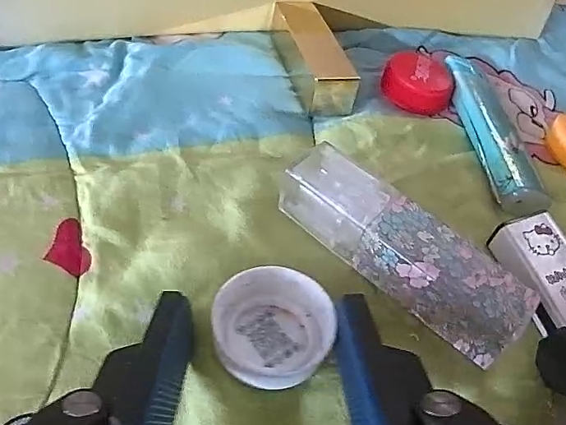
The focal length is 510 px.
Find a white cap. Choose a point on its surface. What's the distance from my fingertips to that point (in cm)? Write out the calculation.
Where the fingertips would meet: pixel (266, 306), depth: about 13.1 cm
White cap: pixel (274, 325), depth: about 11.8 cm
Ahead = object depth - fingertip depth = 11.8 - 13.1 = -1.3 cm
Right of the fingertips: about 0.2 cm
Down from the fingertips: about 0.1 cm
Distance = sqrt(ahead^2 + right^2 + down^2) = sqrt((-1.3)^2 + 0.2^2 + 0.1^2) = 1.3 cm
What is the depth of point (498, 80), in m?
0.228
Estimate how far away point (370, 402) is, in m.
0.083
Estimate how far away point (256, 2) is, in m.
0.215
